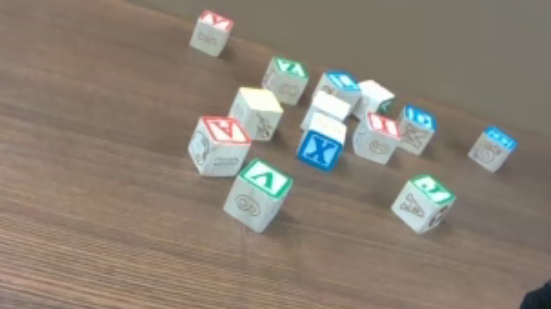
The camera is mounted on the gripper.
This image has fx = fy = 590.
Question: Can you estimate how far the green-faced cube at [422, 202] is from the red-faced cube at [379, 131], in cm? Number only.
Answer: 7.9

Question: Quick check: the green-faced cube at [422, 202] wider than 7 cm? Return a boolean.
Answer: false

Question: Can you tell how far the red-faced cube at [379, 131] is from the camera, in cm? Number only.
Answer: 50.0

